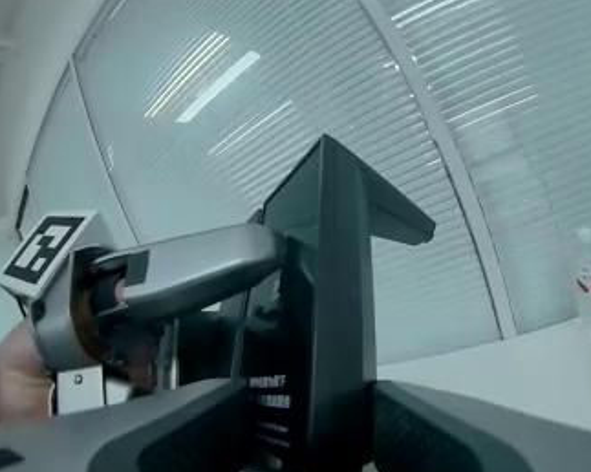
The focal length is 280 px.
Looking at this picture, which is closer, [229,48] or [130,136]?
[229,48]

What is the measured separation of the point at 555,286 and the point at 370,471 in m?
0.68

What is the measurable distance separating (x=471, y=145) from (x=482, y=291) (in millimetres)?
336

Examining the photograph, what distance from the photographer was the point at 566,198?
423 millimetres

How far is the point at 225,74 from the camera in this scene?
2.220 feet

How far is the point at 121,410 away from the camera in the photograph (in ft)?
0.22

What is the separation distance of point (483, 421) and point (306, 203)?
0.11 metres

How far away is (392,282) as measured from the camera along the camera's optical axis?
2.127 ft

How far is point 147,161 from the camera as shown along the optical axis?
87.5 cm

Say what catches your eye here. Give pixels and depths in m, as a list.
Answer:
- telephone (337,266): 0.113 m

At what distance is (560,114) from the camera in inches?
15.34

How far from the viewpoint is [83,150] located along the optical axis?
103.4 cm

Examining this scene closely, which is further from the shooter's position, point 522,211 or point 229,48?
point 229,48

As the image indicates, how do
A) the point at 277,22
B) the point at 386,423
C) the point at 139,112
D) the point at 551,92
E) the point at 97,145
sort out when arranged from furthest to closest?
the point at 97,145 → the point at 139,112 → the point at 277,22 → the point at 551,92 → the point at 386,423

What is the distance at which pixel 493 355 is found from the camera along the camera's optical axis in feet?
1.63

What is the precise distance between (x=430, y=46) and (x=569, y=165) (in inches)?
14.91

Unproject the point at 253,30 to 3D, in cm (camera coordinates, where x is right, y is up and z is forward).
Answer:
(-11.3, 52.1, 61.6)

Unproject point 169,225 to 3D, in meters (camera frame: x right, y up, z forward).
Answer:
(-0.428, 0.037, 0.904)
